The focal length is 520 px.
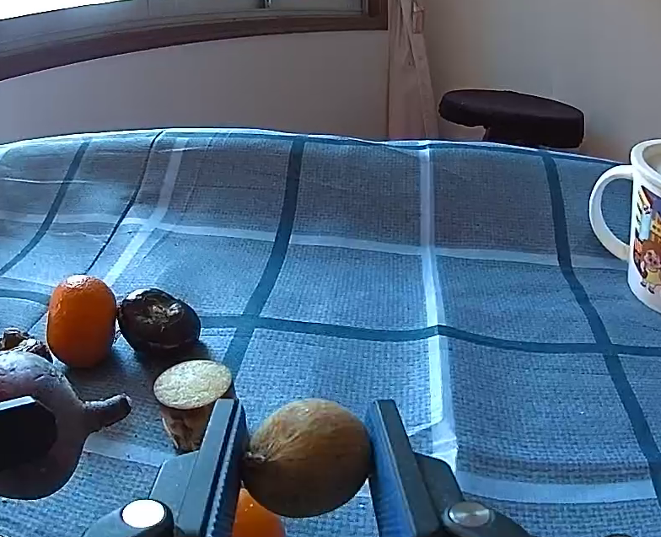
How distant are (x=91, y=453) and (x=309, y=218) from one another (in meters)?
0.240

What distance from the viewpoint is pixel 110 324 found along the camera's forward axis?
24.3 cm

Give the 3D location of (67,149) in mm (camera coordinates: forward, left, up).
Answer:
(441, 249, 115)

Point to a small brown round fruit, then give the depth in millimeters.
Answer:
(309, 456), 99 millimeters

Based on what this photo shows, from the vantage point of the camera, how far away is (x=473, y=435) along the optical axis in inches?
8.11

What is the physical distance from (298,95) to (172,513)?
1962mm

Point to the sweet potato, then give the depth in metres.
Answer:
[72,435], 0.136 metres

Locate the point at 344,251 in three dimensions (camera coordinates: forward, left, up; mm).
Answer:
(364, -10, 12)

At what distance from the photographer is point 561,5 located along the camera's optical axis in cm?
195.0

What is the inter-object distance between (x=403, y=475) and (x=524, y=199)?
1.082ft

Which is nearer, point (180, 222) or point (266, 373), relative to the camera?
point (266, 373)

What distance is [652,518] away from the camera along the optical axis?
6.44 inches

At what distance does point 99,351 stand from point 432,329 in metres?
0.175

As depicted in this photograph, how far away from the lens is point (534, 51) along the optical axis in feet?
6.955

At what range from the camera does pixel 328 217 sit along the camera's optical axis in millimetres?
385

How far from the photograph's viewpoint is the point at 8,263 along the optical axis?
347mm

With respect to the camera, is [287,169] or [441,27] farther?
[441,27]

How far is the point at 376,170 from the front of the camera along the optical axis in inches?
15.66

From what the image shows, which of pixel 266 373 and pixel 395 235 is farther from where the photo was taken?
pixel 395 235
